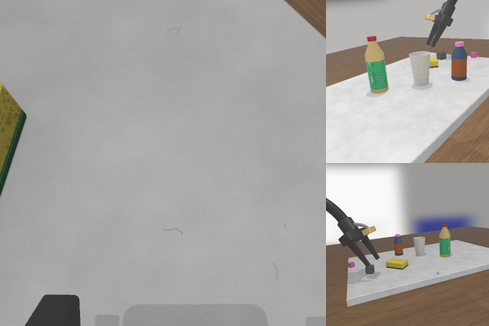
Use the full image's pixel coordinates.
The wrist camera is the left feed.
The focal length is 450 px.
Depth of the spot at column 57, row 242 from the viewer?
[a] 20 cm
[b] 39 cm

a

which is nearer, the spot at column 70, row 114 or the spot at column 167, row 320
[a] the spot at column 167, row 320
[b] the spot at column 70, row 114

a

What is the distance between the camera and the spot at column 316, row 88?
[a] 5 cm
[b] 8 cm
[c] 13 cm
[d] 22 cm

d

